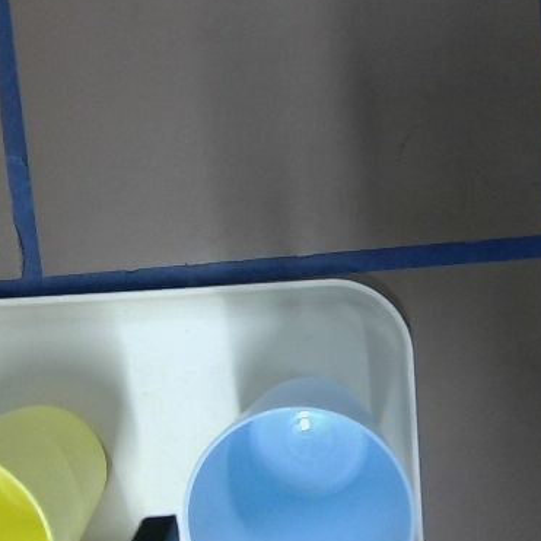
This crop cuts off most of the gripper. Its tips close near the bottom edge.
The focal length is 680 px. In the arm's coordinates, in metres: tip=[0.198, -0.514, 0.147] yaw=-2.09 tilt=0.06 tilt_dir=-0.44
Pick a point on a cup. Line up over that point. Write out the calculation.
Cup: at (301, 512)
Where the gripper would land: (361, 398)
Error right in the picture ≈ -0.027 m
Error up in the picture ≈ -0.045 m
Picture right, in the arm's axes = (cos(yaw), sin(yaw)) = (cos(-2.09), sin(-2.09)) = (-0.496, -0.868)
Picture up, in the arm's axes = (-sin(yaw), cos(yaw)) = (0.868, -0.496)
Move = error right * picture right + error up * picture up = -0.027 * (-0.496, -0.868) + (-0.045) * (0.868, -0.496) = (-0.026, 0.046) m
Goal = tip + move = (0.198, -0.514) + (-0.026, 0.046) = (0.172, -0.468) m
Length of the move = sqrt((-0.026)^2 + 0.046^2) = 0.053 m
Lined up to begin with (within 0.02 m)? 0.053 >= 0.02, so no
